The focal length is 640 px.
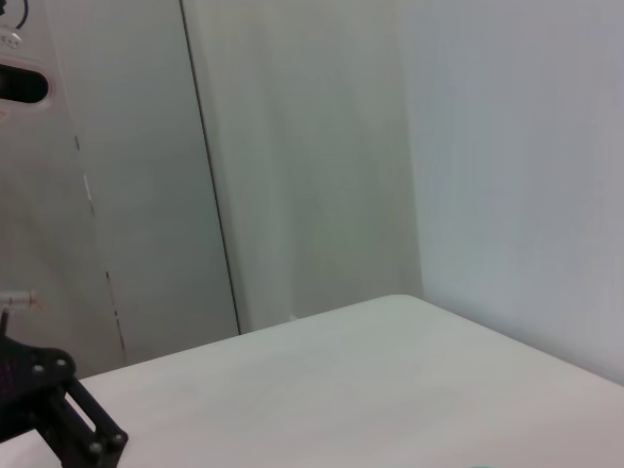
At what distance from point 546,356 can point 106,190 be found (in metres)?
1.672

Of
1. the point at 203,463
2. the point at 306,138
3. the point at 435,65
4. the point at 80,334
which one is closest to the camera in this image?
the point at 203,463

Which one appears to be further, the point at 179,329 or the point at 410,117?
the point at 179,329

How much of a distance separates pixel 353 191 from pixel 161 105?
1.030 metres

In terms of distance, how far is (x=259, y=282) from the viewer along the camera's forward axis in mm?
1878

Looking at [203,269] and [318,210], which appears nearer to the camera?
[318,210]

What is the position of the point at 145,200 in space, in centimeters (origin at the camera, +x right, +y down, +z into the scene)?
(-53.2, -10.7, 206.1)

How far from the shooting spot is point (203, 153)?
208.2cm

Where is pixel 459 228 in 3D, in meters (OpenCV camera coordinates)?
(0.166, -0.007, 0.723)

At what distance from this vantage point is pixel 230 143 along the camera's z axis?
6.075 ft

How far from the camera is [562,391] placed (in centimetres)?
55.9

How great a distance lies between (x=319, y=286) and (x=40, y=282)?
1.028m

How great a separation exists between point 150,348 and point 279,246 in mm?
752

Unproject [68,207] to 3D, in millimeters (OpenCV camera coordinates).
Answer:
(-754, -81, 2011)

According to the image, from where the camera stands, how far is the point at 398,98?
1.015 meters

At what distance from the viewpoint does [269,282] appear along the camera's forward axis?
1.796 metres

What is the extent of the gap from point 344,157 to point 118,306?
1177mm

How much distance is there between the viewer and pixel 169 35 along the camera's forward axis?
199.9 cm

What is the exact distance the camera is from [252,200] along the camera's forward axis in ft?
5.826

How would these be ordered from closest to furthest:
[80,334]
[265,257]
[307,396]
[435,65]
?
[307,396] → [435,65] → [265,257] → [80,334]

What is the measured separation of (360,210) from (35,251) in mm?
1247

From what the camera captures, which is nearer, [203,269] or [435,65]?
[435,65]

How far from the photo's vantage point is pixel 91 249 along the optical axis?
204.8cm
